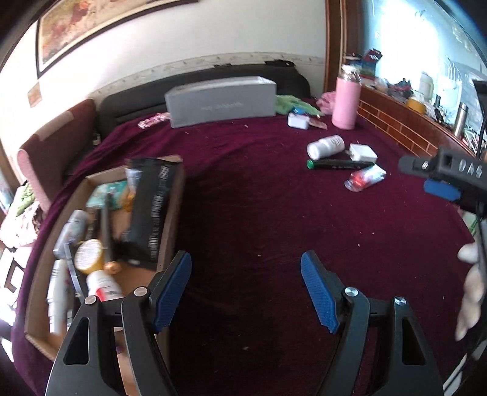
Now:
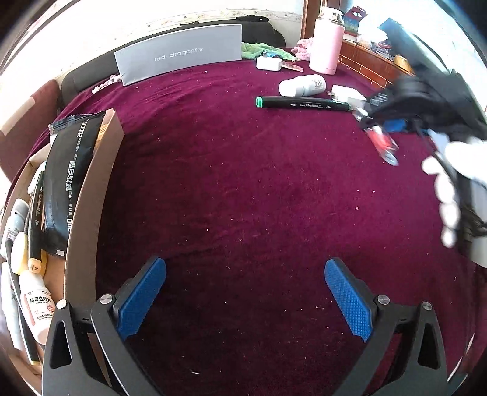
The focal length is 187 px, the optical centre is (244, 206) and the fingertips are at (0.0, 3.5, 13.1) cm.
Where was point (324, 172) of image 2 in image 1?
[339, 220]
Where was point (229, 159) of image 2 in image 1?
[272, 208]
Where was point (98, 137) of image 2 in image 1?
[175, 180]
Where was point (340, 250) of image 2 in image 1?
[345, 273]
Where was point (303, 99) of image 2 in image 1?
[326, 161]
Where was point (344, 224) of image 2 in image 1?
[349, 256]
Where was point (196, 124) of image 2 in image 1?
[246, 177]
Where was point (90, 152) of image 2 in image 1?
[171, 192]
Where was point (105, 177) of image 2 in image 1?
[176, 211]
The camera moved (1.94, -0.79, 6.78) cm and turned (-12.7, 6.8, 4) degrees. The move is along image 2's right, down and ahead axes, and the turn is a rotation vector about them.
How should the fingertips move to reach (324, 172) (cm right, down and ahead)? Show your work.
In image 1: (339, 220)
Lens distortion: too large to triangulate
Depth by eye ~ 15.4 cm
Right of the camera ~ 7.2 cm
Down from the camera ~ -3.0 cm
From the fingertips = (right, down, depth) - fingertips = (7.2, -3.0, 15.4) - (0.0, 3.5, 13.1) = (7.2, -6.5, 2.3) cm
Between the fingers? no
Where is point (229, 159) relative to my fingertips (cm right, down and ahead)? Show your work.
In image 1: (272, 208)
Lens distortion: small
Corrected for the turn = (272, 208) rotated by (12.7, -6.8, -4) degrees = (249, 165)
Disparity in x = 249 - 229 = 20 px
Pixels from centre = 249 - 244 = 5 px
Depth = (focal length * move right - pixels from centre * move ahead) / disparity = (187 * 1.94 - 5 * 6.78) / 20 = (362.78 - 33.9) / 20 = 328.88 / 20 = 16.4 cm
Right of the camera = (x - centre x) * depth / focal length = (229 - 244) * 16.4 / 187 = -1.3 cm
Down from the camera = (y - centre y) * depth / focal length = (159 - 206) * 16.4 / 187 = -4.1 cm
From the fingertips = (right, down, depth) - fingertips = (-1.3, -4.1, 16.4) - (0.0, 3.5, 13.1) = (-1.3, -7.6, 3.3) cm
Between the fingers? no
